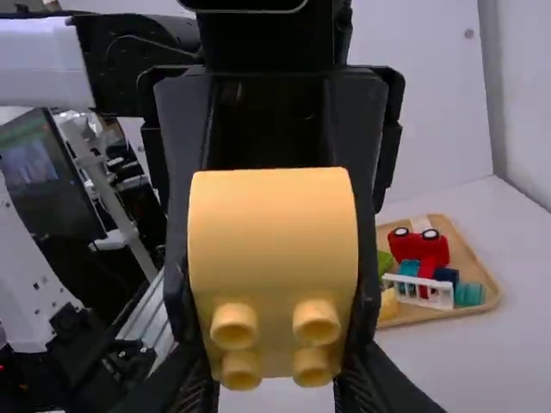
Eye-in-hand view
Which is more close to camera, the white plastic fence at x=417, y=290 or pixel x=33, y=66?
Pixel x=33, y=66
How much distance separates the camera from the red toy vehicle at x=417, y=248?
21.3 inches
How far from the camera would you say the yellow plastic block at x=273, y=233 is?
2.5 inches
Depth estimate for pixel x=423, y=83, please.
27.0 inches
Please determine whether pixel x=218, y=94 is closer to the camera than pixel x=116, y=32.
Yes
how far is the white plastic fence at x=417, y=290 from the yellow plastic block at x=273, y=233 in real life
19.1 inches
Which one is farther, camera-wise: pixel x=95, y=24 or pixel x=270, y=318?
Pixel x=95, y=24
